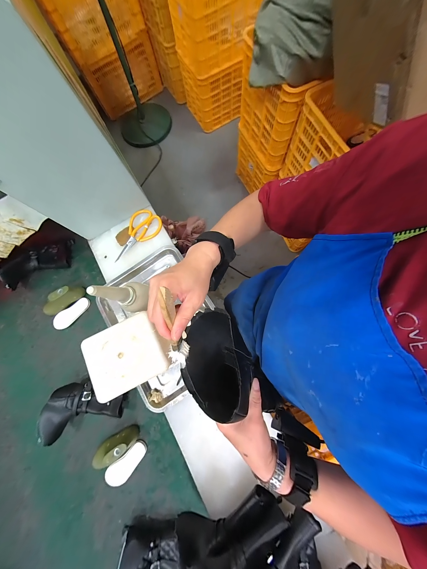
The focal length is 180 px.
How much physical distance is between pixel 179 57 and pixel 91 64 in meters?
0.714

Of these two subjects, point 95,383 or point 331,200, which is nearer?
point 331,200

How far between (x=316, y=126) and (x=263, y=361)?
96.5 centimetres

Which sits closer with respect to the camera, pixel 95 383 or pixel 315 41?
pixel 95 383

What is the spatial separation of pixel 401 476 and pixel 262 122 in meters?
1.348

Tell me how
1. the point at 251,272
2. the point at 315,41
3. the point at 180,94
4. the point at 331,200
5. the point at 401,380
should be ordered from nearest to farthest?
the point at 401,380, the point at 331,200, the point at 315,41, the point at 251,272, the point at 180,94

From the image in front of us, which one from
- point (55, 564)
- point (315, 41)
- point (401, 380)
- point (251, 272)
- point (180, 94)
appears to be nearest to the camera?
point (401, 380)

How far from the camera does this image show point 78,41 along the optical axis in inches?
52.05

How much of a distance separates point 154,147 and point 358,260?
6.509ft

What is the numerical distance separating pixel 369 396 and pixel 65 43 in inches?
96.53

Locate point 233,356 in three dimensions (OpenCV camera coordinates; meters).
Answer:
(0.024, 0.089, 0.225)

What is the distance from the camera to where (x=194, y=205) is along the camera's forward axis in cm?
159.0

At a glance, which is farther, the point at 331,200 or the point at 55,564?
the point at 55,564

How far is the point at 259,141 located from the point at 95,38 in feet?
5.154

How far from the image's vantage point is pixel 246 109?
110.6cm

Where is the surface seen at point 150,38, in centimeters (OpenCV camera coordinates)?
(-53.7, -210.2, 156.5)

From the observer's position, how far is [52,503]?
0.514m

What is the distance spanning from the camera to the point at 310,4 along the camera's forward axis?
609 mm

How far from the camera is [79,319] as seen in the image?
0.618m

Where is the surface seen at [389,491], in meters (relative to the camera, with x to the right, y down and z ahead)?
(0.146, 0.172, 0.152)

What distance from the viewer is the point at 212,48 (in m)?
1.353

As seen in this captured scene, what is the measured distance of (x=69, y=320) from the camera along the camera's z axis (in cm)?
61.5

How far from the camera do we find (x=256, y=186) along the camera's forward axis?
136.2 centimetres
